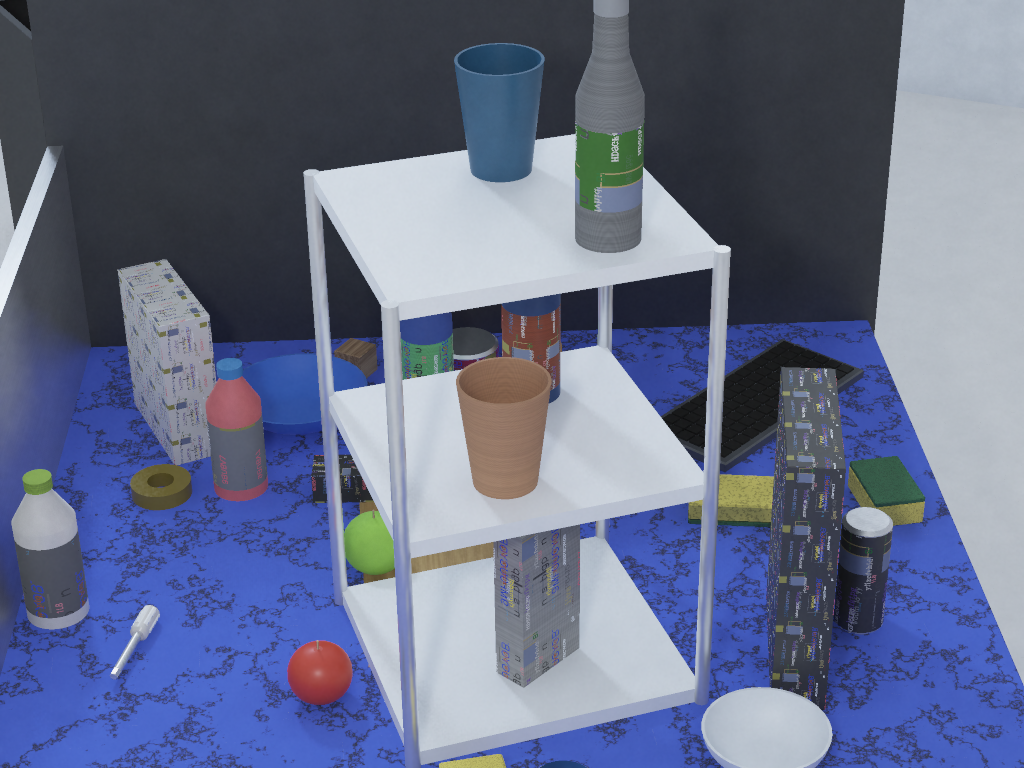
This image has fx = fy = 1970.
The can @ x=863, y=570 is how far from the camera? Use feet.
6.8
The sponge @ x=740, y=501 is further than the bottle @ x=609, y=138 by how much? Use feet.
1.9
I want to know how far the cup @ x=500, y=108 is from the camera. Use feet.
6.0
